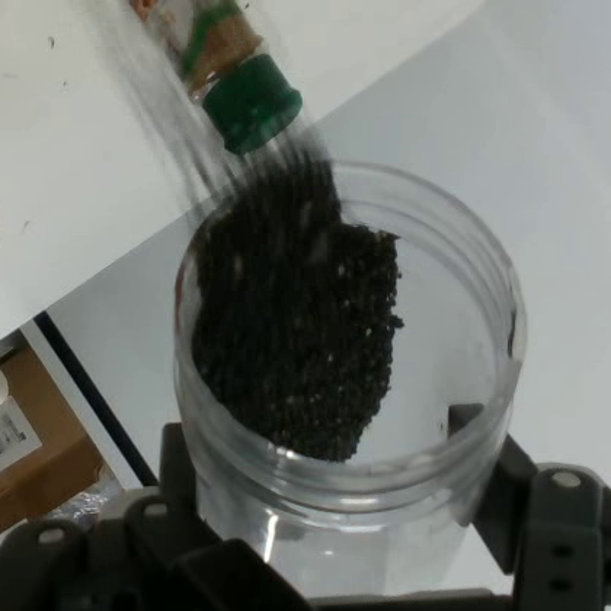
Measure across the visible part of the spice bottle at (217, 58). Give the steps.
True size ≈ 3.3 cm
Endpoints: (183, 82), (255, 33)
Size in the image = sqrt((255 - 183)^2 + (82 - 33)^2) = 87 px
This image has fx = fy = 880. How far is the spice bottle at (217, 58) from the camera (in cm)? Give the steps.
Distance from the camera = focal length * true size / size in the image = 880 * 3.3 / 87 = 33.4 cm
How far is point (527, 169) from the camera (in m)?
1.053
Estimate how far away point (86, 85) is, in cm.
46.7
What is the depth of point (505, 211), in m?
1.063
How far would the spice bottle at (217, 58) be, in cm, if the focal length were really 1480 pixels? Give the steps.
Distance from the camera = focal length * true size / size in the image = 1480 * 3.3 / 87 = 56.1 cm
